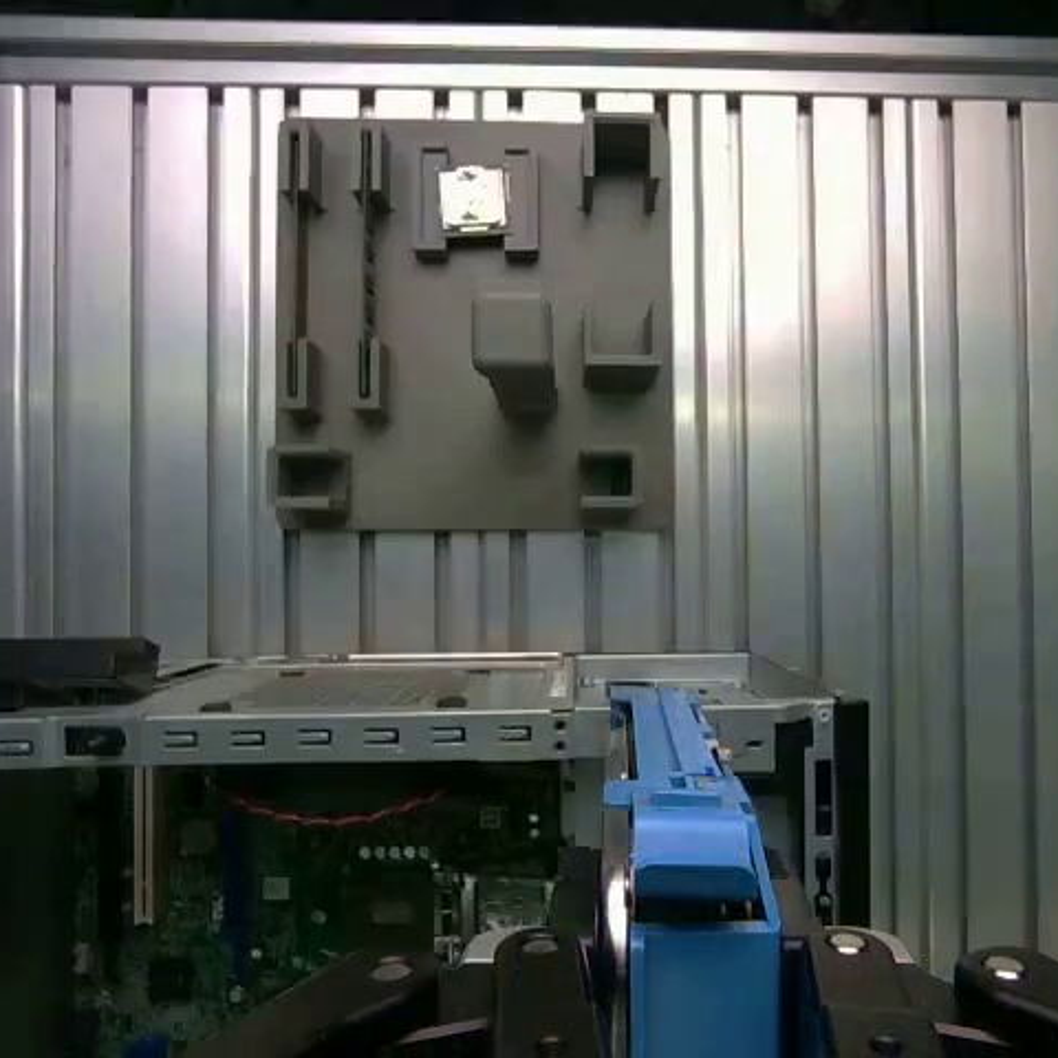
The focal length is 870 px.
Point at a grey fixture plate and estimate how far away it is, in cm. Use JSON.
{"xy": [430, 452], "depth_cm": 45.9}
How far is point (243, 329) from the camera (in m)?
0.461
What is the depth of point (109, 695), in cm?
30.8
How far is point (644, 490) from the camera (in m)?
0.468
